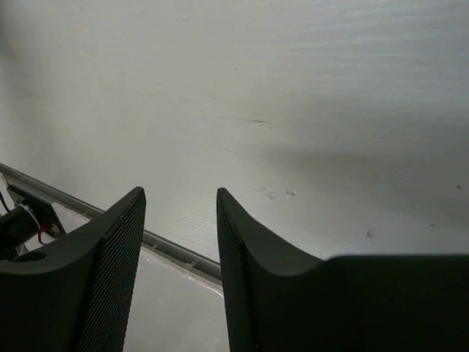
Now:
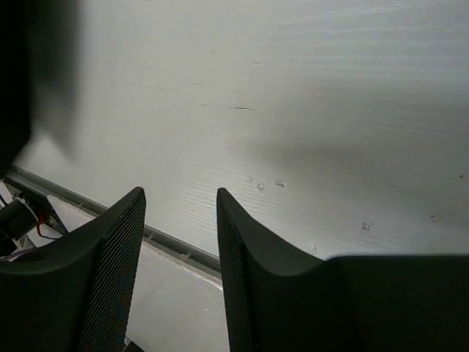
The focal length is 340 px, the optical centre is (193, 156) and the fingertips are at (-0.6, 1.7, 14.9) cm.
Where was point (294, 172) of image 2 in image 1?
[305, 182]
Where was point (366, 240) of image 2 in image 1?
[370, 247]
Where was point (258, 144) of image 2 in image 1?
[270, 154]
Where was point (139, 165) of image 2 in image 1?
[146, 173]
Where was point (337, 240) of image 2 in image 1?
[343, 247]
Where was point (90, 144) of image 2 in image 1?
[97, 151]
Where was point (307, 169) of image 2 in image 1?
[317, 179]
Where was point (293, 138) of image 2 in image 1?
[304, 150]
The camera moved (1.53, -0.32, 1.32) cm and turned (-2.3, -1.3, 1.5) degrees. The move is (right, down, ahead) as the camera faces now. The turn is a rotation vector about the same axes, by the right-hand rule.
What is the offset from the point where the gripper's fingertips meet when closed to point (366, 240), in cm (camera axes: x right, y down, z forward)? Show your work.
Match in image 1: (370, 247)
Lens distortion: small
Without the rotation = (370, 247) rotated by (2.3, 1.3, -1.5) degrees = (380, 229)
Parallax in x = 380 - 366 = 14 px
Pixels from centre = 380 - 193 = 187 px
Depth = (focal length × move right - pixels from centre × move ahead) / parallax = (340 × 1.53 - 187 × 1.32) / 14 = (520.2 - 246.84) / 14 = 273.36 / 14 = 19.5 cm
Right of the camera = (x - centre x) × depth / focal length = (366 - 193) × 19.5 / 340 = 9.9 cm
Down from the camera = (y - centre y) × depth / focal length = (240 - 156) × 19.5 / 340 = 4.8 cm
From the fingertips = (right, down, depth) - fingertips = (9.9, 4.8, 19.5) - (-0.6, 1.7, 14.9) = (10.5, 3.1, 4.6) cm
Would closing now pinch that exact spot? no
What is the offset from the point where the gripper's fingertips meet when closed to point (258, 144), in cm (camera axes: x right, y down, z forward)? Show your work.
Match in image 1: (270, 154)
Lens distortion: small
Without the rotation = (270, 154) rotated by (2.3, 1.3, -1.5) degrees = (278, 138)
Parallax in x = 278 - 258 = 20 px
Pixels from centre = 278 - 193 = 85 px
Depth = (focal length × move right - pixels from centre × move ahead) / parallax = (340 × 1.53 - 85 × 1.32) / 20 = (520.2 - 112.2) / 20 = 408 / 20 = 20.4 cm
Right of the camera = (x - centre x) × depth / focal length = (258 - 193) × 20.4 / 340 = 3.9 cm
Down from the camera = (y - centre y) × depth / focal length = (144 - 156) × 20.4 / 340 = -0.7 cm
From the fingertips = (right, down, depth) - fingertips = (3.9, -0.7, 20.4) - (-0.6, 1.7, 14.9) = (4.5, -2.4, 5.5) cm
Would closing now pinch that exact spot? no
